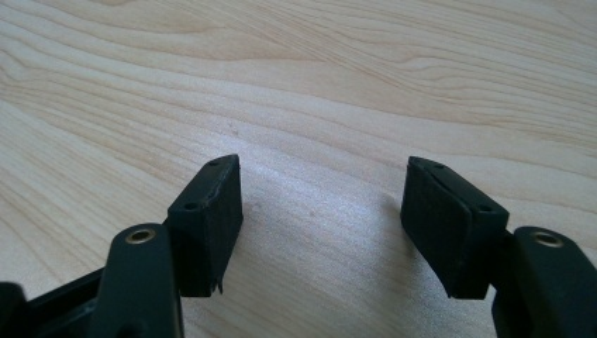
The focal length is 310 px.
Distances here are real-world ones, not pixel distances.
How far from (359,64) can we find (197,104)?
3.02 inches

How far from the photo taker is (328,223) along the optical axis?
0.106 meters

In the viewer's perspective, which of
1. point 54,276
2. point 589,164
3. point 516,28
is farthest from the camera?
point 516,28

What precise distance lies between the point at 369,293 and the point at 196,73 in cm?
11.7

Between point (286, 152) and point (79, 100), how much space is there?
9.5 centimetres

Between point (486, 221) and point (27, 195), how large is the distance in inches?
5.74

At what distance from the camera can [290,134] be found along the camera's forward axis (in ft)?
0.408

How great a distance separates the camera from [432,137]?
12.4 cm

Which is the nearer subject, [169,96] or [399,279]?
[399,279]

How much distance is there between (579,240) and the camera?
10.4 cm

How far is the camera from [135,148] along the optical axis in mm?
121

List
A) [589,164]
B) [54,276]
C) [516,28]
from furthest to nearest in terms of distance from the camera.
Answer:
[516,28] → [589,164] → [54,276]

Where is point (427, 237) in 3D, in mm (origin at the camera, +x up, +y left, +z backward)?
(-18, -33, -78)

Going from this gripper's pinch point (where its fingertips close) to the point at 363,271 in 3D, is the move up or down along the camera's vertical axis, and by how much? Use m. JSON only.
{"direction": "down", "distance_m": 0.026}

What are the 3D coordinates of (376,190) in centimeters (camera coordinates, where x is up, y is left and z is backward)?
(-0.8, -2.9, -11.2)

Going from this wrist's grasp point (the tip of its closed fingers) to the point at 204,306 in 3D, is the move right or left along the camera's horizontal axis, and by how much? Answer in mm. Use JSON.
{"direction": "left", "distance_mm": 37}

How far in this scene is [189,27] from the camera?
15.7 centimetres

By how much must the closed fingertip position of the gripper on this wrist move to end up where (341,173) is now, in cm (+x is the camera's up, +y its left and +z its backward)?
(0.5, -0.8, -0.3)

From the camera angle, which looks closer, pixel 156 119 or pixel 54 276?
pixel 54 276

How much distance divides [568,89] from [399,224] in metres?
0.108

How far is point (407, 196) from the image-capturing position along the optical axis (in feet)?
0.290

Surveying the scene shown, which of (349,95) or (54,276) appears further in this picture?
(349,95)

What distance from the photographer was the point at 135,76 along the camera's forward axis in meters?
0.140

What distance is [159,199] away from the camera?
110mm

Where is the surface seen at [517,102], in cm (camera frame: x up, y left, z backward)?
(2.9, -9.7, -13.4)

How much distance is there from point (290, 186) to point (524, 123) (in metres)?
0.103

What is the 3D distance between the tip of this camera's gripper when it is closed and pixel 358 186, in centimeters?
1.3
